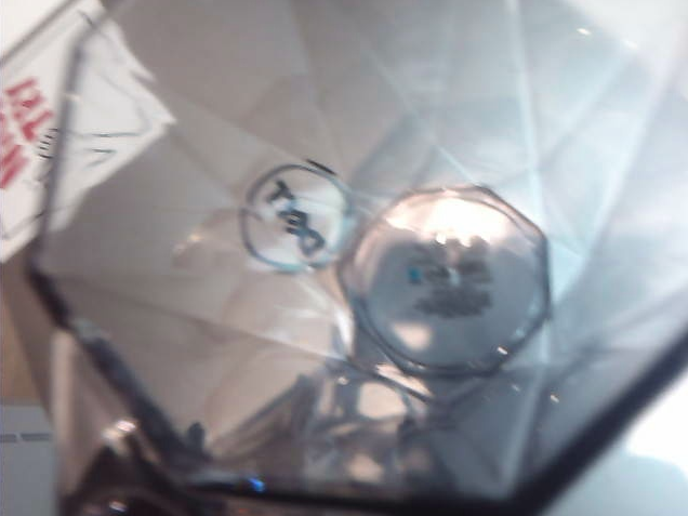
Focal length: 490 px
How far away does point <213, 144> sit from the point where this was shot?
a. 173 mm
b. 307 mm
a
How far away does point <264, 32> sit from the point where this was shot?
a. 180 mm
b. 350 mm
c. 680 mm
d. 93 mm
a
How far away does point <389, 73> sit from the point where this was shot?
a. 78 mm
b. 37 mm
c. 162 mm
c
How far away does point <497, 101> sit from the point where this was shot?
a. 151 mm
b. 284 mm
a
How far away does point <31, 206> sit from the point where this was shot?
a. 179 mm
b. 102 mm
a
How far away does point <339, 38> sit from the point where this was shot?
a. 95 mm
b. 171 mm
b
